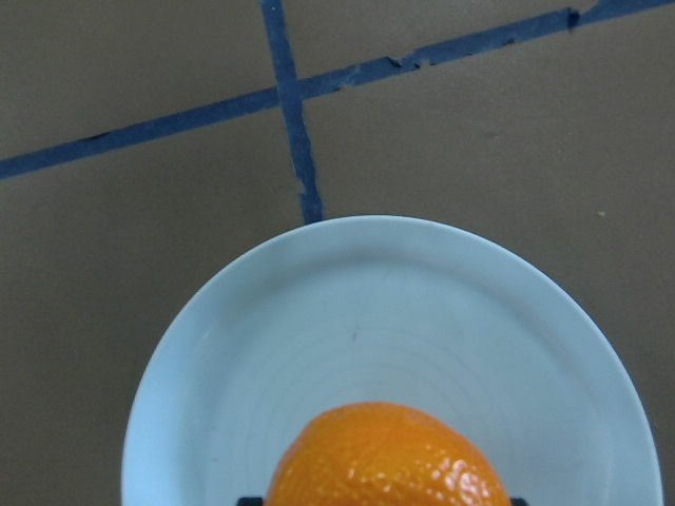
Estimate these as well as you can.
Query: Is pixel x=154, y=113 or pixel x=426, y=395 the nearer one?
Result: pixel x=426, y=395
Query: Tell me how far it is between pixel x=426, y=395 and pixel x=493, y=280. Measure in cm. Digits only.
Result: 5.2
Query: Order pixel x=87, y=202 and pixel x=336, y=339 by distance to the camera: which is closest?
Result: pixel x=336, y=339
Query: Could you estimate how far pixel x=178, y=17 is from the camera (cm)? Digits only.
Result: 23.9
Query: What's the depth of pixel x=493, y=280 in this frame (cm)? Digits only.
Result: 18.6
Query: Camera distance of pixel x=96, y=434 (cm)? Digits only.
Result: 21.1
